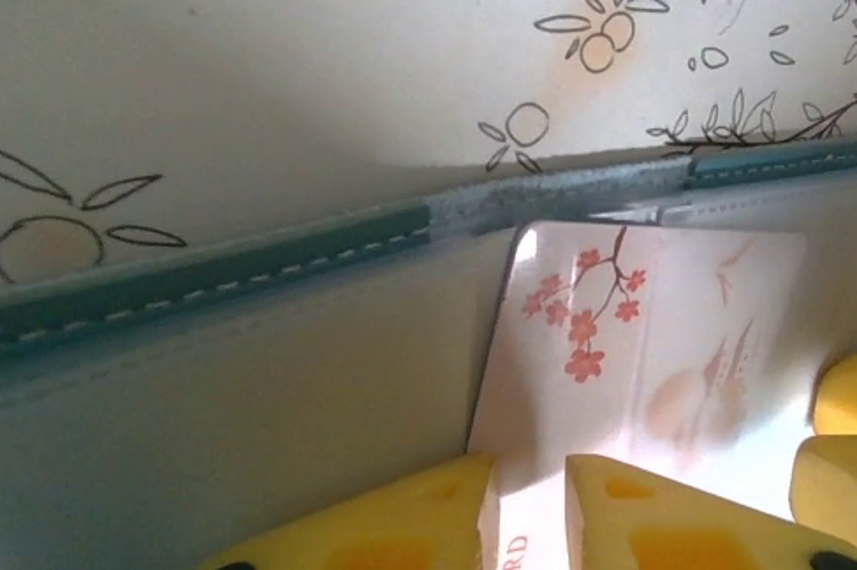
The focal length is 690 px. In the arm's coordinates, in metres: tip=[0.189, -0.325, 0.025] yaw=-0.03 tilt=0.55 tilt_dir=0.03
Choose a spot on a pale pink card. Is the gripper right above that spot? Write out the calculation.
Pale pink card: pixel (632, 342)
Spot straight below the gripper: (521, 470)
Offset right in the image ≈ 0.020 m
Offset up in the image ≈ 0.015 m
Image right, in the arm's axes = (cos(yaw), sin(yaw)) = (cos(-0.03), sin(-0.03)) = (1.000, -0.030)
Image up, in the arm's axes = (-sin(yaw), cos(yaw)) = (0.030, 1.000)
Move = offset right × image right + offset up × image up = 0.020 × (1.000, -0.030) + 0.015 × (0.030, 1.000) = (0.020, 0.014) m
New position = tip + move = (0.189, -0.325) + (0.020, 0.014) = (0.209, -0.311) m
Distance to move = √(0.020² + 0.014²) = 0.024 m
Lined up (within 0.02 m)? 0.024 ≥ 0.02, so no
